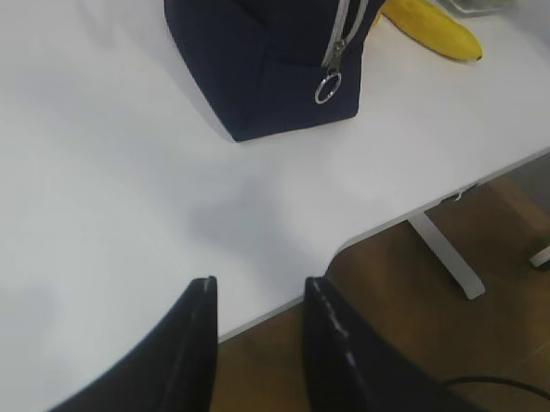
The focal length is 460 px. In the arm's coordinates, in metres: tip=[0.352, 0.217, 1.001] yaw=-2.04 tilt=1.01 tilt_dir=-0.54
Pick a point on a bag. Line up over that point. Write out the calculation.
Bag: pixel (269, 49)
Spot straight below the gripper: below the image
Offset right in the image ≈ 0.021 m
Offset up in the image ≈ 0.253 m
Image right, in the arm's axes = (cos(yaw), sin(yaw)) = (cos(-2.04), sin(-2.04)) = (-0.452, -0.892)
Image up, in the arm's axes = (-sin(yaw), cos(yaw)) = (0.892, -0.452)
Move = offset right * image right + offset up * image up = 0.021 * (-0.452, -0.892) + 0.253 * (0.892, -0.452) = (0.216, -0.133) m
New position = tip + move = (0.352, 0.217) + (0.216, -0.133) = (0.568, 0.084) m
Length of the move = sqrt(0.216^2 + (-0.133)^2) = 0.254 m
Lined up before moving (within 0.02 m)? 0.254 >= 0.02, so no
